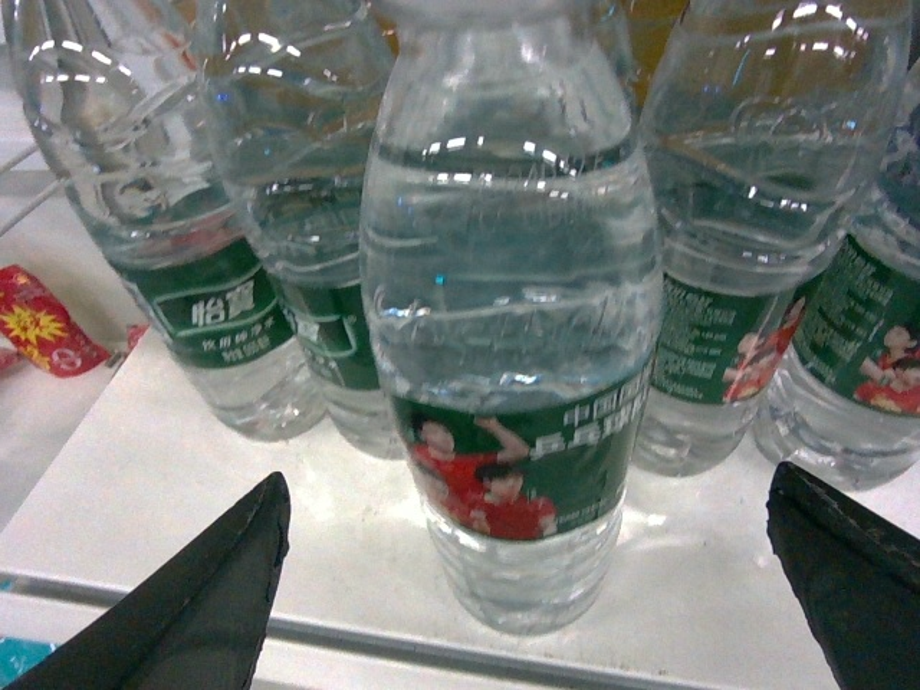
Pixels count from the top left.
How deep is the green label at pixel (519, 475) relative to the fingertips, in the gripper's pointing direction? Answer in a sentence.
The gripper's remaining advance to be level with the green label at pixel (519, 475) is 12 mm.
